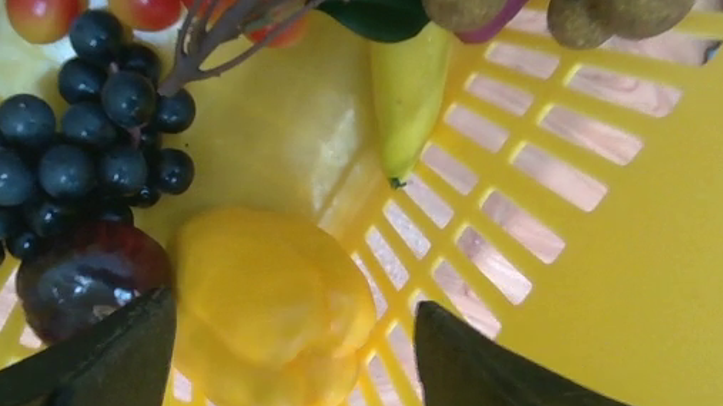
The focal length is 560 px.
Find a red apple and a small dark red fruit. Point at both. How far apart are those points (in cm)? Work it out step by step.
Red apple: pixel (46, 2), depth ≈ 18.7 cm
Small dark red fruit: pixel (100, 267), depth ≈ 18.3 cm
Gap in the image plane ≈ 9.2 cm
Depth gap = 18.7 - 18.3 = 0.4 cm
Straight-line distance = √(gap in the image plane² + depth gap²) = √(9.2² + 0.4²) = 9.2 cm
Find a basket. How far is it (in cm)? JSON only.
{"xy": [565, 212], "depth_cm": 16.0}
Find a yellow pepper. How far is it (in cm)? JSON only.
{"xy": [274, 298], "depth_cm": 18.3}
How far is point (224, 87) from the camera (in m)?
0.223
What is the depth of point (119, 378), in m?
0.103
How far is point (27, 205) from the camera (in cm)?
19.4
